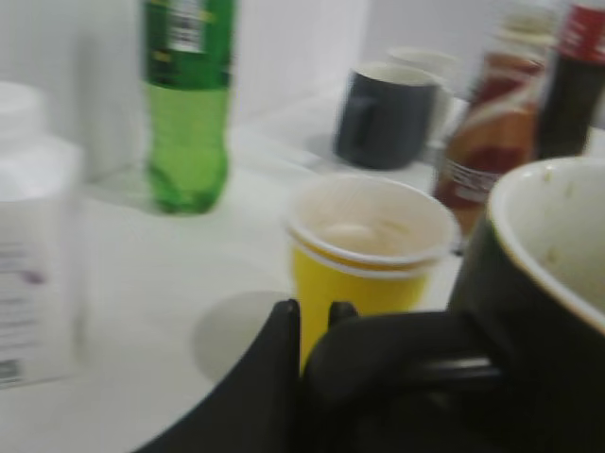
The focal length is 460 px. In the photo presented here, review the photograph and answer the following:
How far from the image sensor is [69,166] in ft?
0.620

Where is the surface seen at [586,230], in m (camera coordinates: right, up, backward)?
(0.064, -0.005, -0.105)

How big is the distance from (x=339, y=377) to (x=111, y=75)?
351 mm

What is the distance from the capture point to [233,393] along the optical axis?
0.076m

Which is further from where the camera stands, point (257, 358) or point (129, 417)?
point (129, 417)

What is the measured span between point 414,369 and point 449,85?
0.467m

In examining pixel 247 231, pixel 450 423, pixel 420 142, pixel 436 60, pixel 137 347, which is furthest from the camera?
pixel 436 60

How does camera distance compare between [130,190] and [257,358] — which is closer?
[257,358]

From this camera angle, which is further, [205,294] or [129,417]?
[205,294]

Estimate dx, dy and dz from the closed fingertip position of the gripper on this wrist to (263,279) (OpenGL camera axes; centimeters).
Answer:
(-2.7, -0.7, -16.2)

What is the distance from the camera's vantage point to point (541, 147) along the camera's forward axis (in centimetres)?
48.1

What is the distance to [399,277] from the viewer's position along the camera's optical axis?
173 mm

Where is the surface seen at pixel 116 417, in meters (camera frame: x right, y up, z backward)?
(-0.077, -0.086, -0.194)

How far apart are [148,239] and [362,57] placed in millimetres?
579

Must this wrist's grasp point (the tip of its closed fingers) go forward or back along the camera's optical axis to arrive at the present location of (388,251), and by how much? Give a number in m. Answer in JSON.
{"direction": "forward", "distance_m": 0.105}

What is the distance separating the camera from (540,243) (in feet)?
0.347

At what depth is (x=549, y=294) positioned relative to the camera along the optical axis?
0.065 metres

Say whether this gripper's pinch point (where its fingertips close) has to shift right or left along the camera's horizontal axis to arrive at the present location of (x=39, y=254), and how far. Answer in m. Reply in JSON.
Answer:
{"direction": "left", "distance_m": 0.101}

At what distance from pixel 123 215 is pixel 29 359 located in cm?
15.0

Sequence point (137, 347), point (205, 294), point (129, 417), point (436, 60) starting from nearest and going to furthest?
point (129, 417) → point (137, 347) → point (205, 294) → point (436, 60)

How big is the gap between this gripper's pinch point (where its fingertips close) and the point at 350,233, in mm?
113

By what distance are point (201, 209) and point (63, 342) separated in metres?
0.156

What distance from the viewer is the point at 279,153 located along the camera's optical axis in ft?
1.507

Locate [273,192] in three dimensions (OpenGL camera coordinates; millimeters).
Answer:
(-24, 15, -386)

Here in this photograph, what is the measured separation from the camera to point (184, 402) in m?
0.203

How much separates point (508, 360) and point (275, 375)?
3.8 centimetres

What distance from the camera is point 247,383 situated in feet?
0.260
